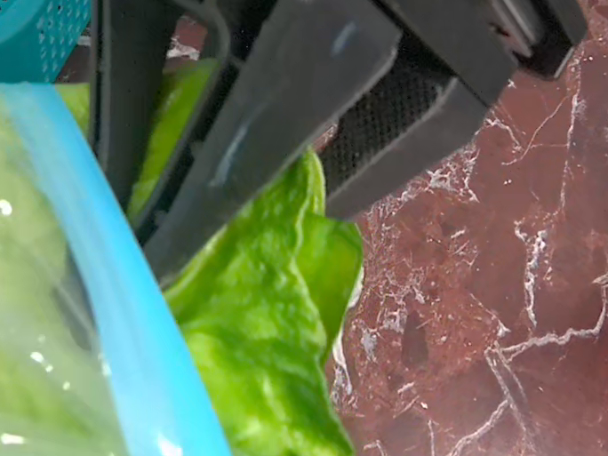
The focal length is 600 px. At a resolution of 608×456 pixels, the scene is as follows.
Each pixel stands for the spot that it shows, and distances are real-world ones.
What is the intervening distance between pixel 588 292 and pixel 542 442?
8.8 centimetres

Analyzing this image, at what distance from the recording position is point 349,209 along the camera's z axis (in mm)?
110

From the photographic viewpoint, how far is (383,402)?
323 mm

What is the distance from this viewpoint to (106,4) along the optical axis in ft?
0.35

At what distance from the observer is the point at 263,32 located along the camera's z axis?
3.08 inches

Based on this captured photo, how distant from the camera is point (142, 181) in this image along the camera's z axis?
11.8cm

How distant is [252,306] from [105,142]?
0.04m

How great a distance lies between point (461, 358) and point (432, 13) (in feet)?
0.91

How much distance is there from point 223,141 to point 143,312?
1.01 inches

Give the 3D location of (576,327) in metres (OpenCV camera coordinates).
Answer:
(0.154, 0.051, 0.351)

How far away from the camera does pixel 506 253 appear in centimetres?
36.3

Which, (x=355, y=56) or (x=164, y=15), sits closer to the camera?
(x=355, y=56)

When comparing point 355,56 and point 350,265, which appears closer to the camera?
point 355,56

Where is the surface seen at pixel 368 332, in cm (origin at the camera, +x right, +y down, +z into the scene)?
(3.5, 5.2, 33.6)

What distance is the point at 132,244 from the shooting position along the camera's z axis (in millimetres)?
91

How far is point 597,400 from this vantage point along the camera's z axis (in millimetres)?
336

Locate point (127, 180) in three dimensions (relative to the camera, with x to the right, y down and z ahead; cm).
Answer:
(-3.5, -0.9, 11.5)

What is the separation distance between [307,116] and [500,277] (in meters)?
0.30

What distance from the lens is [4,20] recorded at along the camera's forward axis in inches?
10.25

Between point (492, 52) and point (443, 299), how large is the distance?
0.26 m
